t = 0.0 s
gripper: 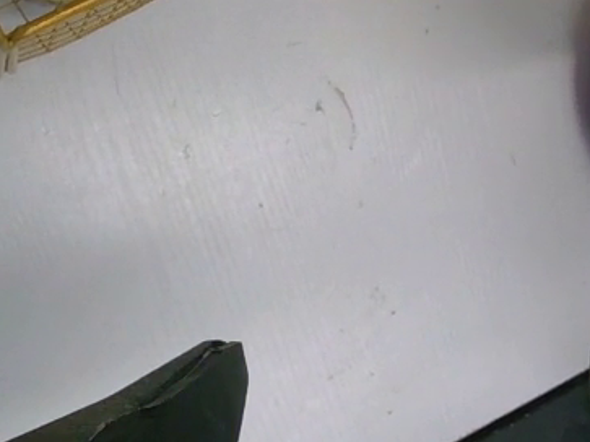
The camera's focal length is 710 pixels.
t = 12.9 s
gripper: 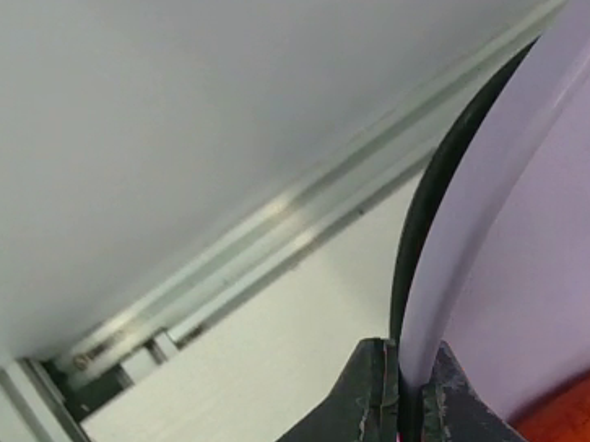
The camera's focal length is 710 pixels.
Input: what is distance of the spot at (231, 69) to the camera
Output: 38.2 cm
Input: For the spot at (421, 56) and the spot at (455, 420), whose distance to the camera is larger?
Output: the spot at (421, 56)
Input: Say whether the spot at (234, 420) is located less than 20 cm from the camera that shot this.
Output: no
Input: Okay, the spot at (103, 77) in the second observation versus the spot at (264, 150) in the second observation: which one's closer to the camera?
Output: the spot at (103, 77) in the second observation
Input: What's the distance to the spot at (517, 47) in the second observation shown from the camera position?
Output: 51.7 cm
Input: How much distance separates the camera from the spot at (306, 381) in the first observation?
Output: 41.5 cm
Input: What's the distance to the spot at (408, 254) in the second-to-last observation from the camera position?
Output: 43.4 cm
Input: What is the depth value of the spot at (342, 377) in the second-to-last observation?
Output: 42.3 cm
